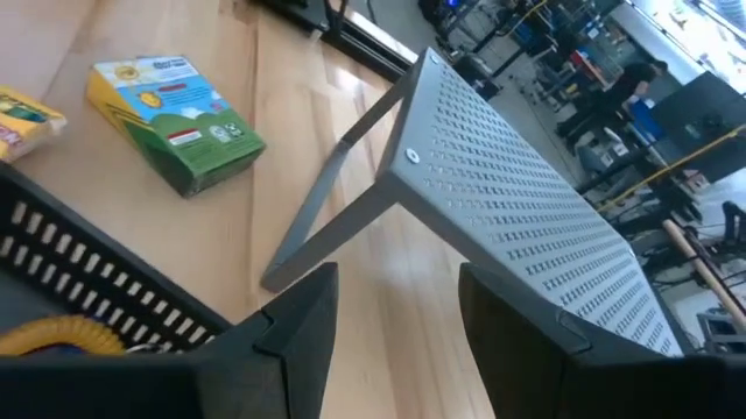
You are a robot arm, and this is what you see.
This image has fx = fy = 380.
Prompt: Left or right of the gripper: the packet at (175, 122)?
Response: left

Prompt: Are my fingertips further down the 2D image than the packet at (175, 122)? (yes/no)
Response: yes

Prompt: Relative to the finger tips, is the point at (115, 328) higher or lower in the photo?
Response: lower

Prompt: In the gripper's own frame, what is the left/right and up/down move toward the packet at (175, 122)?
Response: left 141 mm, up 23 mm

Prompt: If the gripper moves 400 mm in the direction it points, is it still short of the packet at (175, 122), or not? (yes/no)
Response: no

